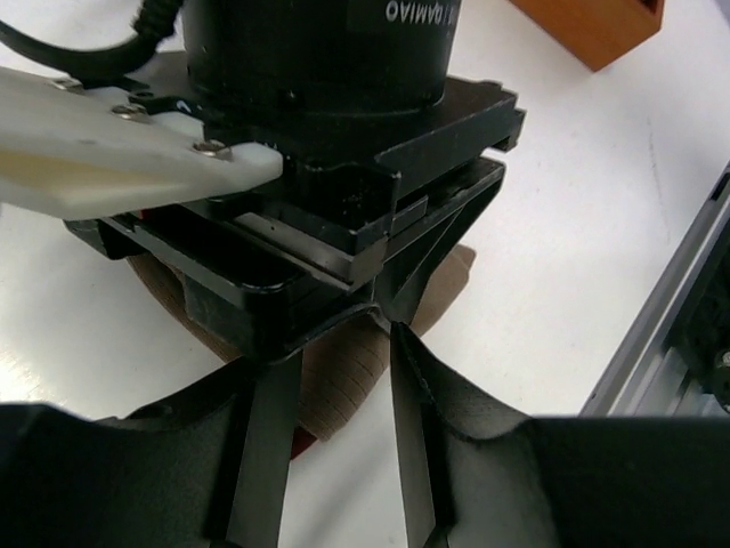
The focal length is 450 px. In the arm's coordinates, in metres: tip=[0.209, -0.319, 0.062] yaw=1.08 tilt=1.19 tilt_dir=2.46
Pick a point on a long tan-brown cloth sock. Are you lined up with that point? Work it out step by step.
Long tan-brown cloth sock: pixel (346, 362)
Where the gripper would land if lowered straight down: (299, 344)
Gap right in the image ≈ 0.011 m
Gap up in the image ≈ -0.009 m
Image right, in the arm's axes = (cos(yaw), sin(yaw)) = (cos(1.08), sin(1.08)) = (0.471, 0.882)
Image up, in the arm's axes = (-sin(yaw), cos(yaw)) = (-0.882, 0.471)
Move = gap right × image right + gap up × image up = 0.011 × (0.471, 0.882) + (-0.009) × (-0.882, 0.471) = (0.013, 0.005) m
Target = tip + move = (0.209, -0.319) + (0.013, 0.005) = (0.222, -0.314) m
Length of the move = √(0.013² + 0.005²) = 0.014 m
Lined up (within 0.02 m)? 0.014 < 0.02, so yes
